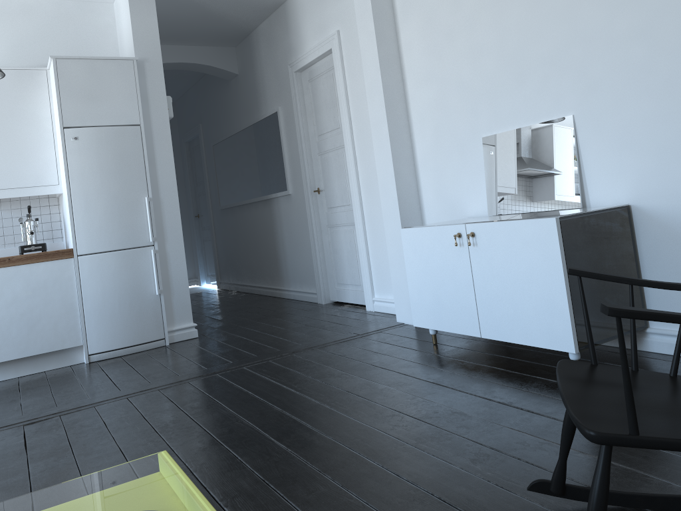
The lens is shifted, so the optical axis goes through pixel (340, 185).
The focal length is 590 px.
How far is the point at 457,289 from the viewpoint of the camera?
326cm

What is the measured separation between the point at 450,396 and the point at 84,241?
10.3 ft

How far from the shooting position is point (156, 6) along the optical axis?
570cm

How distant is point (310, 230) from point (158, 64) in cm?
216

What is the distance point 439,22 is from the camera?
13.2 feet

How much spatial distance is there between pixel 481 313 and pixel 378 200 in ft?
6.20

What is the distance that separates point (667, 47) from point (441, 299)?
1736 mm

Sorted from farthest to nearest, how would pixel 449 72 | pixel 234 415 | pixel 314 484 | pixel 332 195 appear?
pixel 332 195
pixel 449 72
pixel 234 415
pixel 314 484

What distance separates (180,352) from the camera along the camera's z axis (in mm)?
4363

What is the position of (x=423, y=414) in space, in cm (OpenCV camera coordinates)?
(35, 96, 244)

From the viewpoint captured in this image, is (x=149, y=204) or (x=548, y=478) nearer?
(x=548, y=478)

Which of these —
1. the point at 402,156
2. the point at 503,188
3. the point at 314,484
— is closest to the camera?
the point at 314,484

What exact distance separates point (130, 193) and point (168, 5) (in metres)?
2.09

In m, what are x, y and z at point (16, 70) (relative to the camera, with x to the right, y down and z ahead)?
(-2.59, -0.92, 4.68)

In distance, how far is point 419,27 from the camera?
421cm

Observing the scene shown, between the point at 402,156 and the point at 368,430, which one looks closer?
the point at 368,430

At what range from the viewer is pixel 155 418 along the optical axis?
2861 millimetres

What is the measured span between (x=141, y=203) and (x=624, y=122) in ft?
11.7

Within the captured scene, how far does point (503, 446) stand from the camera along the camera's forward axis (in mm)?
2041

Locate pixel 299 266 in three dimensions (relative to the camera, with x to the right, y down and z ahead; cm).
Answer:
(-44, 87, 628)

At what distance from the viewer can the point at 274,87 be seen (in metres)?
6.42

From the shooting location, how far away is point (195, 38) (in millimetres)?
6805
